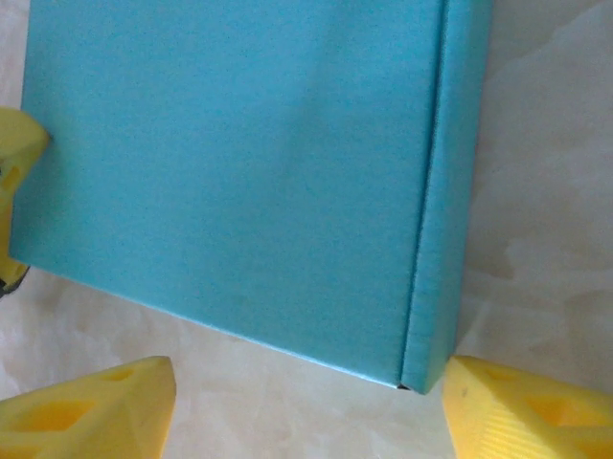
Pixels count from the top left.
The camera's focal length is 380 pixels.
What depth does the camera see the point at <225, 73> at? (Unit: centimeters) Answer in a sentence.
The distance from the camera to the point at <225, 73> is 10.8cm.
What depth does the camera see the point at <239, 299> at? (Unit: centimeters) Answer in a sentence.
The distance from the camera to the point at <239, 299> is 10.3cm.
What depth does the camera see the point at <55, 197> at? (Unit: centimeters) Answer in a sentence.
The distance from the camera to the point at <55, 197> is 15.7cm.
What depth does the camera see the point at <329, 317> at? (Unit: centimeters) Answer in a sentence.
The distance from the camera to the point at <329, 317> is 8.8cm.
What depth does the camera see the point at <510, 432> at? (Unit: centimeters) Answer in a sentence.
The distance from the camera to the point at <510, 432> is 6.5cm.
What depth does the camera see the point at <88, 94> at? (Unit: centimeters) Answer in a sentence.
The distance from the camera to the point at <88, 94> is 14.7cm.
